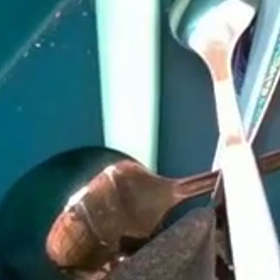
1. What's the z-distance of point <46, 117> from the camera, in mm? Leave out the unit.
192
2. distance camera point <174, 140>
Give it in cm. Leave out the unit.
17.3
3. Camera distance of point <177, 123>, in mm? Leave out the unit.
173
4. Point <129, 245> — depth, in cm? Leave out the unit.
16.5
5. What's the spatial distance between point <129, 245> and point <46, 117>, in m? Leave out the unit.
0.054
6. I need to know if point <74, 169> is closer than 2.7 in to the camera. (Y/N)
N
